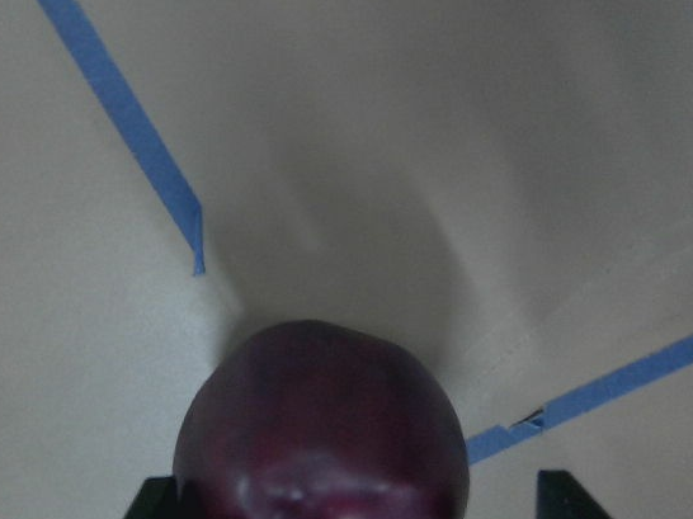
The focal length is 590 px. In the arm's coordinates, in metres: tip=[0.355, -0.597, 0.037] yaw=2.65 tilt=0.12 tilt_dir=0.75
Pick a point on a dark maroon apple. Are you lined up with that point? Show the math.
Dark maroon apple: at (323, 463)
Where the gripper would land: (353, 486)
Gap right in the picture ~ -0.007 m
Gap up in the picture ~ 0.020 m
Picture right, in the arm's axes = (cos(yaw), sin(yaw)) = (cos(2.65), sin(2.65)) = (-0.882, 0.472)
Picture up, in the arm's axes = (-sin(yaw), cos(yaw)) = (-0.472, -0.882)
Move = gap right * picture right + gap up * picture up = -0.007 * (-0.882, 0.472) + 0.020 * (-0.472, -0.882) = (-0.003, -0.021) m
New position = tip + move = (0.355, -0.597) + (-0.003, -0.021) = (0.352, -0.618) m
Distance to move = sqrt((-0.003)**2 + (-0.021)**2) = 0.021 m
Lined up (within 0.02 m)? 0.021 >= 0.02, so no
